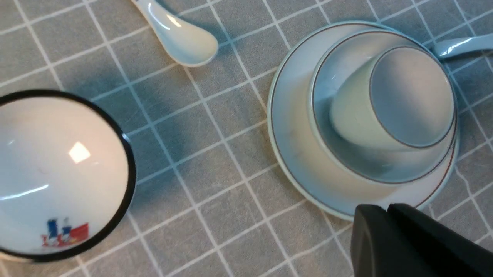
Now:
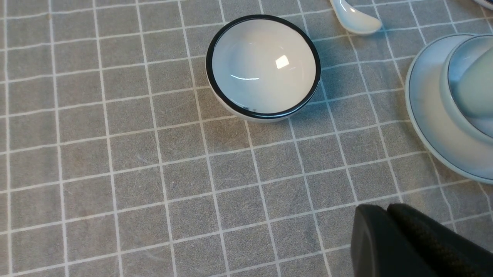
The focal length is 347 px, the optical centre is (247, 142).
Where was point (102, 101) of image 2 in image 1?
out of view
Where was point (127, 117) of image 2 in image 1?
out of view
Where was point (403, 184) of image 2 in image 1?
[291, 247]
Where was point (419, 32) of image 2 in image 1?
[278, 30]
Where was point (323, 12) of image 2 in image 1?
[138, 34]
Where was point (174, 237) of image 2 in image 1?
out of view
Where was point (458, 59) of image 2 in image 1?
[325, 73]
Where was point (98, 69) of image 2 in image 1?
out of view
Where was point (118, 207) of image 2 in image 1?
out of view
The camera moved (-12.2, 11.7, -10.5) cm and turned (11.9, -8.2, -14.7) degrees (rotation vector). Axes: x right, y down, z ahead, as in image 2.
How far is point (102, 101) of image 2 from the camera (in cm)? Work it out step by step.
In image 1: out of view, so can't triangulate
Depth by eye: about 37.1 cm
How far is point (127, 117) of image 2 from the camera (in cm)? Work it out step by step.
In image 1: out of view, so can't triangulate
Depth by eye: about 36.8 cm
